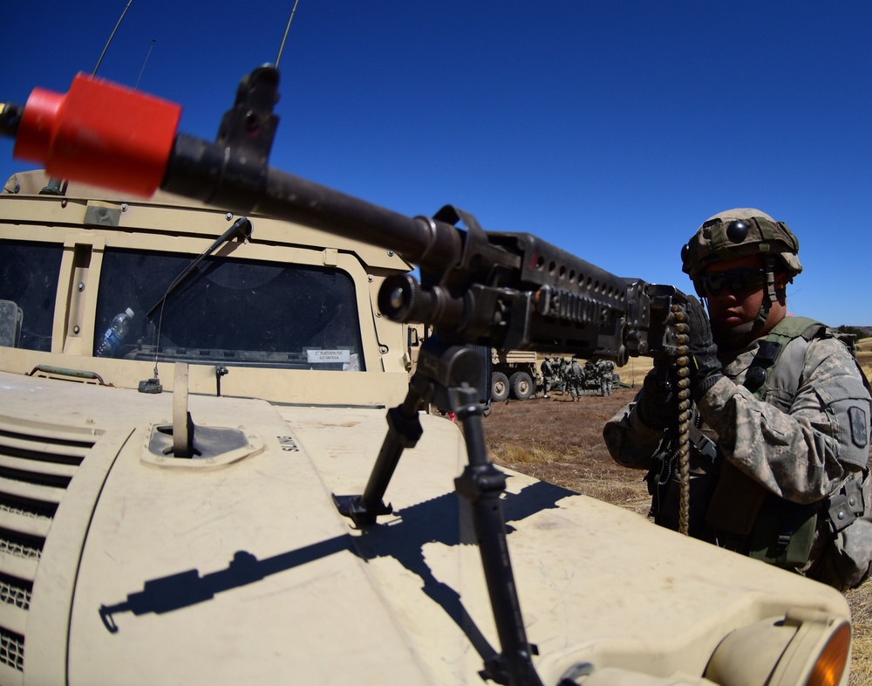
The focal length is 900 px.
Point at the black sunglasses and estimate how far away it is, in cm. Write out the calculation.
Location: (730, 282)
Endpoints: (695, 286), (765, 277)
Span in the image = √((765 - 695)² + (286 - 277)²) = 71 px
Actual span ≈ 16.4 cm
Depth = focal length × actual span / span in the image = 900 × 16.4 / 71 = 207.9 cm
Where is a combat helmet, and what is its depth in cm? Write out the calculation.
Location: (740, 244)
Endpoints: (691, 238), (801, 265)
Span in the image = √((801 - 691)² + (265 - 238)²) = 113 px
Actual span ≈ 26.2 cm
Depth = focal length × actual span / span in the image = 900 × 26.2 / 113 = 208.7 cm
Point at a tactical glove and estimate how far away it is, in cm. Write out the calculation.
Location: (702, 351)
Endpoints: (695, 298), (705, 394)
Span in the image = √((705 - 695)² + (394 - 298)²) = 97 px
Actual span ≈ 20.0 cm
Depth = focal length × actual span / span in the image = 900 × 20.0 / 97 = 185.6 cm
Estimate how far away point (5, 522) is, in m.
1.353
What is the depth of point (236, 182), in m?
1.160
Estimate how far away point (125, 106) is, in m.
1.108
